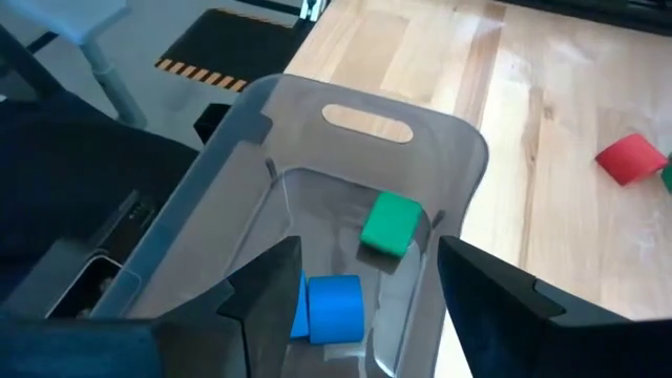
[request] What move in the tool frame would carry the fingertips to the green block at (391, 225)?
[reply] Right 0.9 inches, down 1.5 inches and forward 3.7 inches
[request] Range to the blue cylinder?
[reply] Roughly 7.4 inches
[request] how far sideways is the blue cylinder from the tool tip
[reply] Left 0.5 inches
